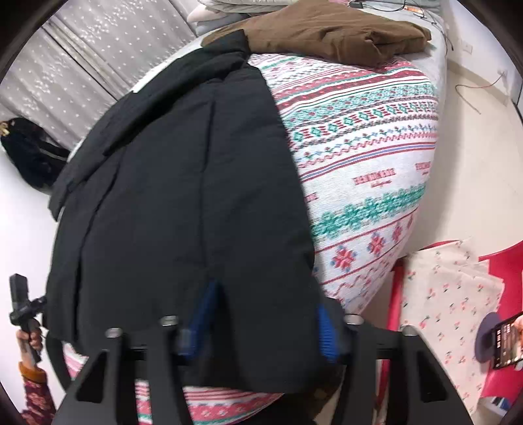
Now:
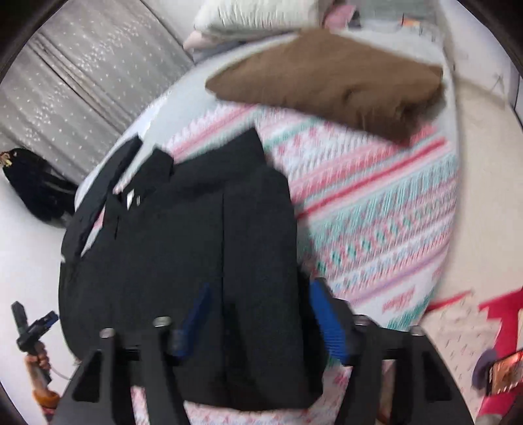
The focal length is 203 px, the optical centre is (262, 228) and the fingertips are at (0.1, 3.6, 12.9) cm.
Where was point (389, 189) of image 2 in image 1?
[359, 94]
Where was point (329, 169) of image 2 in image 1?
[302, 81]
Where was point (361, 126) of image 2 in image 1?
[336, 58]
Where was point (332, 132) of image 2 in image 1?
[308, 62]
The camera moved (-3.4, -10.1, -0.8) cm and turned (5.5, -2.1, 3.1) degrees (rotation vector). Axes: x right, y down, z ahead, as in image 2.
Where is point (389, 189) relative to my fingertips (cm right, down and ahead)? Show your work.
In image 1: (359, 94)
Lens distortion: too large to triangulate
Estimated depth ≈ 19.4 cm
Right of the camera ≈ 14.5 cm
Down from the camera ≈ -4.4 cm
From the fingertips = (right, down, depth) − fingertips = (14.5, -4.4, 19.4) − (0.1, 3.6, 12.9) = (14.4, -8.0, 6.5) cm
Between the fingers? no
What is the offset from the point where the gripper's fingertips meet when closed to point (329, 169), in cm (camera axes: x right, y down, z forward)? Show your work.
In image 1: (302, 81)
Lens distortion: too large to triangulate
Estimated depth ≈ 23.8 cm
Right of the camera ≈ 8.6 cm
Down from the camera ≈ -7.5 cm
From the fingertips = (right, down, depth) − fingertips = (8.6, -7.5, 23.8) − (0.1, 3.6, 12.9) = (8.5, -11.1, 10.9) cm
Between the fingers? no
